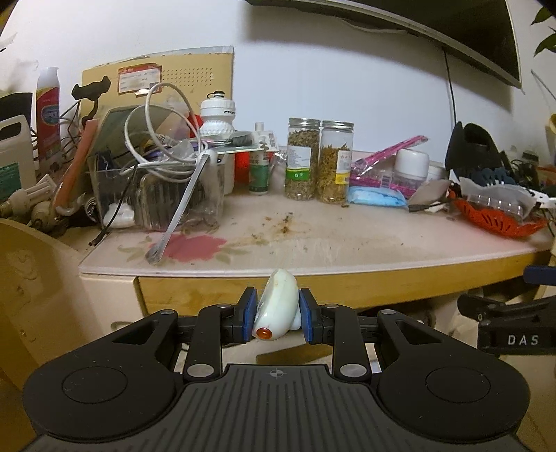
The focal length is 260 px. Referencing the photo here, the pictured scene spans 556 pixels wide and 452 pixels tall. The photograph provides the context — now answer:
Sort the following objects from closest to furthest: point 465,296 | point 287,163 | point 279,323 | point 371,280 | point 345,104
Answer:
point 279,323 < point 465,296 < point 371,280 < point 287,163 < point 345,104

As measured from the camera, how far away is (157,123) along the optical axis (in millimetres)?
386

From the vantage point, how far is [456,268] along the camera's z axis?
274mm

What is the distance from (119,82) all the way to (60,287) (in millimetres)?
464

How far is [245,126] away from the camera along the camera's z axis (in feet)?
1.862

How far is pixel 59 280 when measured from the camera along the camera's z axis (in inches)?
9.43

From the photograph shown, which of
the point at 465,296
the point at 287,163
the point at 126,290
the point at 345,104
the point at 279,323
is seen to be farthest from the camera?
the point at 345,104

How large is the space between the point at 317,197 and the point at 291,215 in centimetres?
11.2

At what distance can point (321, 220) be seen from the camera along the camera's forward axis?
372mm

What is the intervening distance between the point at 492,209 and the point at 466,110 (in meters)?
0.500

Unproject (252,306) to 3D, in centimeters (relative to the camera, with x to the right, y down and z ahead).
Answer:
(-1.1, 3.4, 11.8)

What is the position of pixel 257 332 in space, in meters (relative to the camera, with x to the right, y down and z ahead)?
(-0.009, 0.047, 0.119)

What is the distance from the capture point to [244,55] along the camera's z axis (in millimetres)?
497

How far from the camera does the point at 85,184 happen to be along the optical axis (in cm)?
29.6

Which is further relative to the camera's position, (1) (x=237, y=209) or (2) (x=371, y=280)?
(1) (x=237, y=209)

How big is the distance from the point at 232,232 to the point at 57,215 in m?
0.289

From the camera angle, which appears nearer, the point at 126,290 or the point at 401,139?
the point at 126,290

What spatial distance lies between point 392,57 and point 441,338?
72.4 cm

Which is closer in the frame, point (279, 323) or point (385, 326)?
point (385, 326)

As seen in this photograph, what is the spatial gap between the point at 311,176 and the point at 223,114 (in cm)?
19.5

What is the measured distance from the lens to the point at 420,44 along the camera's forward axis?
501 mm

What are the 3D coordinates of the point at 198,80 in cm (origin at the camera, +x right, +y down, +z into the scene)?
(-17.3, -34.4, 48.9)

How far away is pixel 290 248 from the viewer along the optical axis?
287mm
